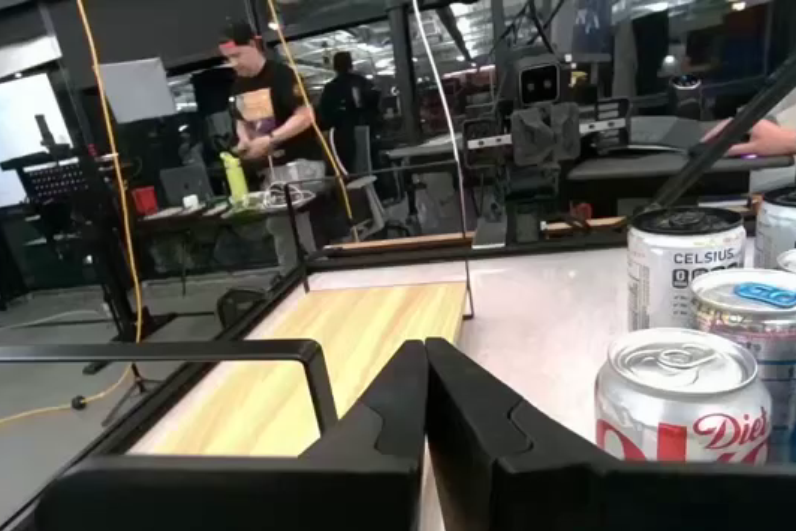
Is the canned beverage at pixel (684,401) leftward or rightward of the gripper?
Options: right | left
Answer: right
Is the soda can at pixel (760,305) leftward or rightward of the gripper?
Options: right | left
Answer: right
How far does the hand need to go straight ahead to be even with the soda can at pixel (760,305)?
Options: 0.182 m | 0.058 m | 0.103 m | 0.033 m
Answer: 0.103 m
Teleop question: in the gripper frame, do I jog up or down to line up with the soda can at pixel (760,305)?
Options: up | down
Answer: down
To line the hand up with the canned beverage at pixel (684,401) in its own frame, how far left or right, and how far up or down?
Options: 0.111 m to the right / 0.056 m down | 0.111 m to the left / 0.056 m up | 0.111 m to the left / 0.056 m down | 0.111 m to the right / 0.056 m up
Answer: 0.111 m to the right / 0.056 m down
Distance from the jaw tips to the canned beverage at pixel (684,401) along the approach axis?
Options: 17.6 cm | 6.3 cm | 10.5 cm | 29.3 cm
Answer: 6.3 cm
